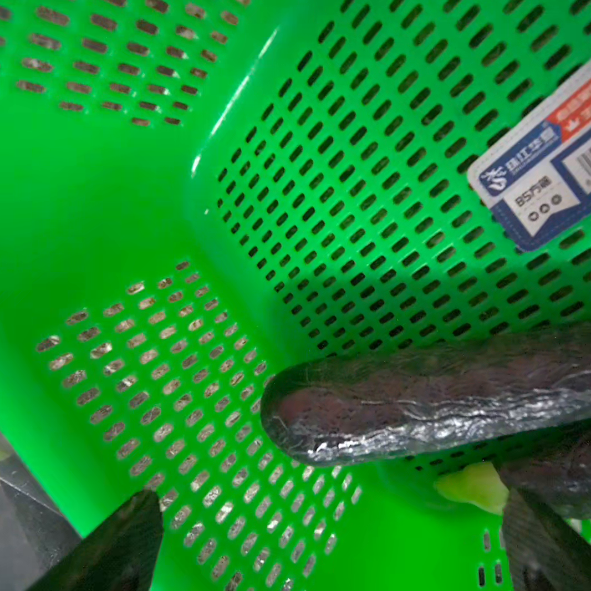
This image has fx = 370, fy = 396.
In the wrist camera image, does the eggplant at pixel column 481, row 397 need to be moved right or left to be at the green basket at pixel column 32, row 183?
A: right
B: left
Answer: B
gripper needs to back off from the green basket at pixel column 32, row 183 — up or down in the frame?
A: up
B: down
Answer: B
